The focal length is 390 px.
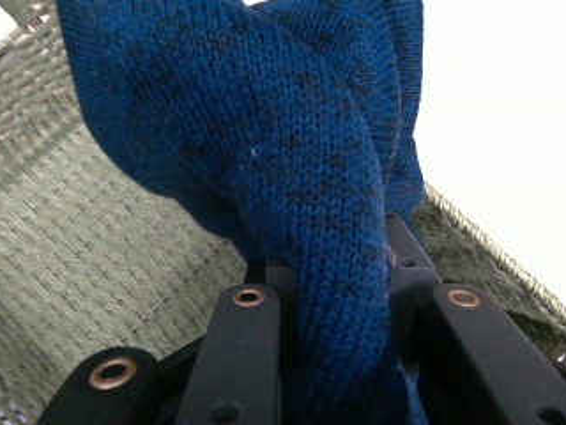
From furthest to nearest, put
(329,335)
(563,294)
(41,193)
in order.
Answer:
(41,193) > (563,294) > (329,335)

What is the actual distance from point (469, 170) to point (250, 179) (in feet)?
0.900

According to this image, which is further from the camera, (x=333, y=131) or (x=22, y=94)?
(x=22, y=94)

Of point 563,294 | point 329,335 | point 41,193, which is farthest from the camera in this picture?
point 41,193

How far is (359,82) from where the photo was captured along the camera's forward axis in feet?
0.308

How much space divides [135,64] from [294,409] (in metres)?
0.082

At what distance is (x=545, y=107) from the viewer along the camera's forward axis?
31.2cm

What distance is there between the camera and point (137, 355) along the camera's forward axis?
0.063 metres

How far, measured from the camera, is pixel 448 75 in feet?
1.053

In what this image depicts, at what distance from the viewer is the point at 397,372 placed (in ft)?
0.248

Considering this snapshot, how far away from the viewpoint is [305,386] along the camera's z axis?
7.6 centimetres

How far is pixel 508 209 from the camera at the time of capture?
0.300 metres

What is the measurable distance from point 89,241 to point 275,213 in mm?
272

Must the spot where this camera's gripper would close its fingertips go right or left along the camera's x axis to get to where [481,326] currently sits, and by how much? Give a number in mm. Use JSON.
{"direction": "right", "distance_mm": 20}

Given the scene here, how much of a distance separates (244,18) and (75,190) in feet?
0.919

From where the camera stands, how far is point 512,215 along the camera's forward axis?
11.77 inches

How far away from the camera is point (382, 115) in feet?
0.326

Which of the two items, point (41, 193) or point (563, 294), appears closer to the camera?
point (563, 294)

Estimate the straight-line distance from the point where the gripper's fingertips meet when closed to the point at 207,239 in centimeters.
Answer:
20.2

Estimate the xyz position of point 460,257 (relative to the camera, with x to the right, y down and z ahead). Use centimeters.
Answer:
(10.2, 2.6, 21.4)

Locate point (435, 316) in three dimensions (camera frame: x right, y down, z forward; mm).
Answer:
(29, 19, 70)

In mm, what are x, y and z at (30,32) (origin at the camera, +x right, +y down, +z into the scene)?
(-177, -126, 276)

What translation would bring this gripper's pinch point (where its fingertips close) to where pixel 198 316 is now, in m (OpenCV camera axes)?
(-0.077, 0.070, 0.178)

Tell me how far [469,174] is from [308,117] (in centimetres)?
26.8

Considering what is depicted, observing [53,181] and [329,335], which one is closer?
[329,335]

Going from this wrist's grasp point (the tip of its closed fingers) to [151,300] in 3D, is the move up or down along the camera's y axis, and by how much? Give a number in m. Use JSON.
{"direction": "down", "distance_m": 0.059}

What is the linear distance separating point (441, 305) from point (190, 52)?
0.074 metres
